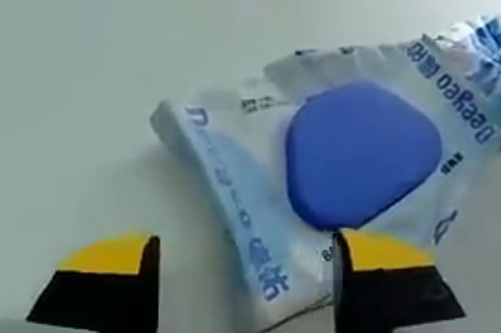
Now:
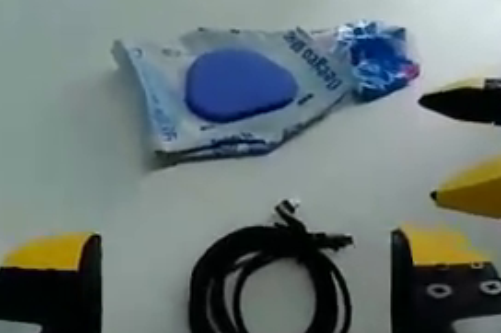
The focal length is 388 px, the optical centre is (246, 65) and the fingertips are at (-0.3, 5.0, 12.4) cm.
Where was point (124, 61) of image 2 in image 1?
[173, 144]
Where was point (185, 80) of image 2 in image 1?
[282, 152]
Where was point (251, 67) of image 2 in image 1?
[375, 112]
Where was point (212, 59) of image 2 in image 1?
[321, 107]
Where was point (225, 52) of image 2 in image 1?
[339, 92]
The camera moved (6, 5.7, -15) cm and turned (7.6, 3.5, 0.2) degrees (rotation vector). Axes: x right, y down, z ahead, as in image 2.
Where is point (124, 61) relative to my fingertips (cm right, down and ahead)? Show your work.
In image 1: (173, 144)
Lens distortion: small
With the camera's turn undone = (173, 144) rotated by (-7.6, -3.5, -0.2) degrees = (145, 201)
Disparity in y = 201 - 61 = 140 px
Pixels from centre = 201 - 65 = 136 px
Depth = (focal length * move down - pixels from centre * move ahead) / disparity = (388 * 5.7 - 136 * (-15)) / 140 = (2211.6 - (-2040)) / 140 = 4251.6 / 140 = 30.4 cm
Right of the camera ≈ -9.9 cm
Down from the camera ≈ -0.3 cm
From the fingertips = (right, down, depth) - fingertips = (-9.9, -0.3, 30.4) - (-0.3, 5.0, 12.4) = (-9.6, -5.3, 18.0) cm
Between the fingers? no
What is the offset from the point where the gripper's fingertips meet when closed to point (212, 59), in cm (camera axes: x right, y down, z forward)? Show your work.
In image 1: (321, 107)
Lens distortion: small
With the camera's turn undone = (321, 107) rotated by (-7.6, -3.5, -0.2) degrees = (298, 159)
Disparity in y = 159 - 59 = 100 px
Pixels from centre = 159 - 65 = 94 px
Depth = (focal length * move down - pixels from centre * move ahead) / disparity = (388 * 5.7 - 94 * (-15)) / 100 = (2211.6 - (-1410)) / 100 = 3621.6 / 100 = 36.2 cm
Right of the camera = (x - centre x) * depth / focal length = (212 - 246) * 36.2 / 388 = -3.2 cm
Down from the camera = (y - centre y) * depth / focal length = (59 - 65) * 36.2 / 388 = -0.6 cm
From the fingertips = (right, down, depth) - fingertips = (-3.2, -0.6, 36.2) - (-0.3, 5.0, 12.4) = (-2.9, -5.6, 23.8) cm
Between the fingers? no
